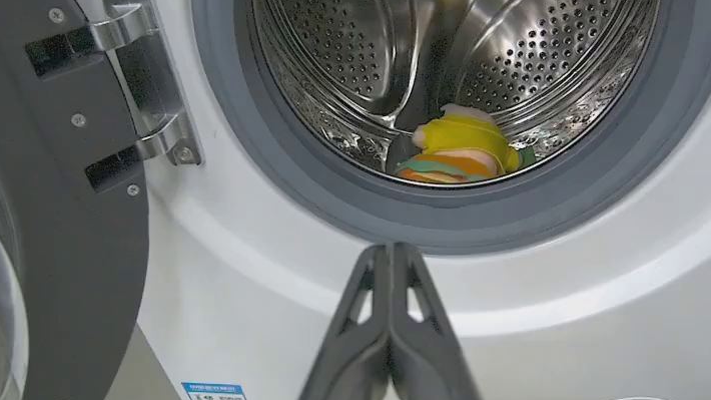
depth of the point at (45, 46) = 284 millimeters
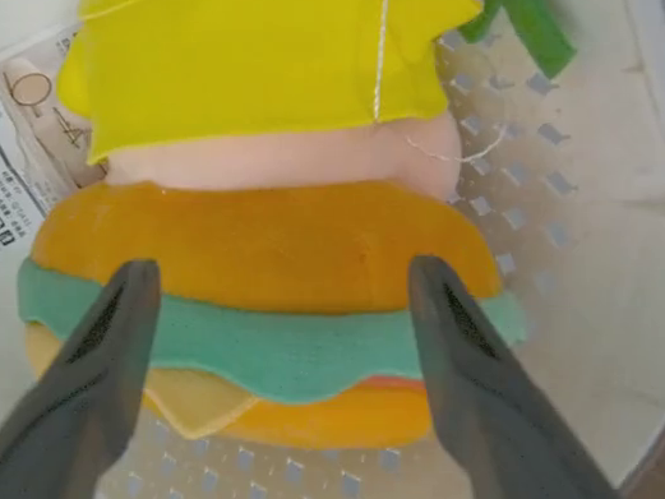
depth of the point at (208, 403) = 132 millimeters
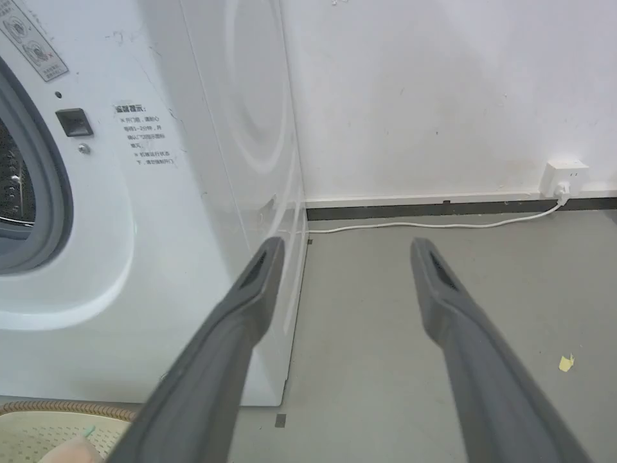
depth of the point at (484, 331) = 72 millimeters
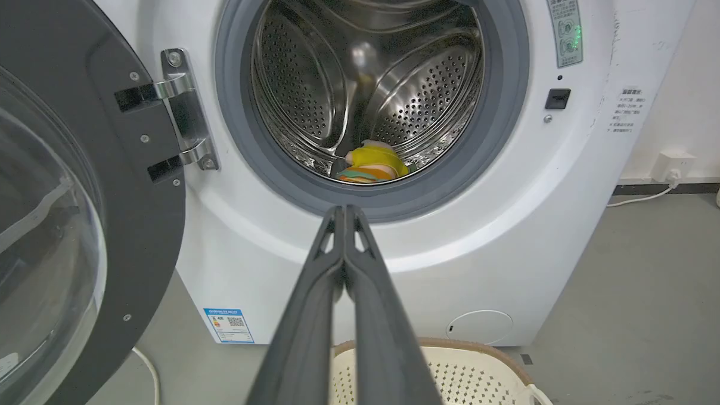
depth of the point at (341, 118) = 694 millimeters
